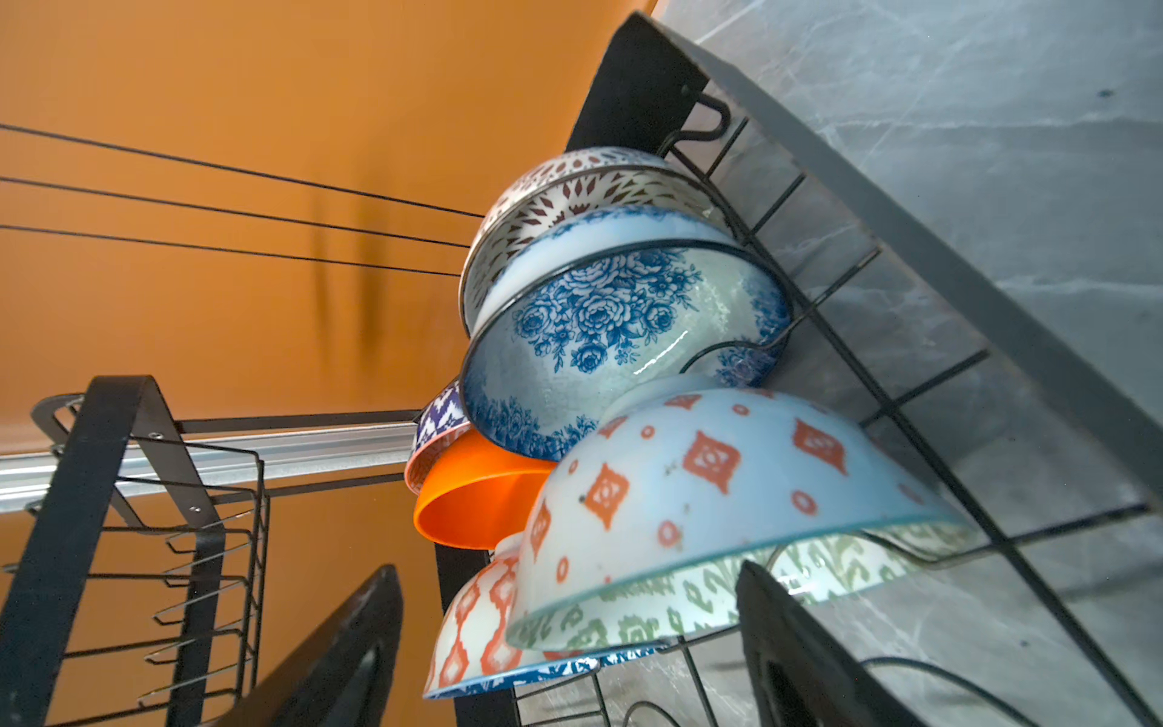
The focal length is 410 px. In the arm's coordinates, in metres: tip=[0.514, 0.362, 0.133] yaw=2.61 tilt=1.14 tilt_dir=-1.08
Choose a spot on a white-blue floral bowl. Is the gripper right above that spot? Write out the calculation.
White-blue floral bowl: pixel (598, 315)
Going straight down, the gripper lands at: (834, 503)
Error right in the image ≈ -0.075 m
Error up in the image ≈ 0.070 m
Image right, in the arm's axes = (cos(yaw), sin(yaw)) = (cos(2.61), sin(2.61)) = (-0.862, 0.507)
Image up, in the arm's axes = (-sin(yaw), cos(yaw)) = (-0.507, -0.862)
Move = error right * image right + error up * image up = -0.075 * (-0.862, 0.507) + 0.070 * (-0.507, -0.862) = (0.029, -0.098) m
New position = tip + move = (0.514, 0.362) + (0.029, -0.098) = (0.543, 0.264) m
Length of the move = sqrt(0.029^2 + (-0.098)^2) = 0.102 m
Lined up (within 0.02 m)? 0.102 >= 0.02, so no
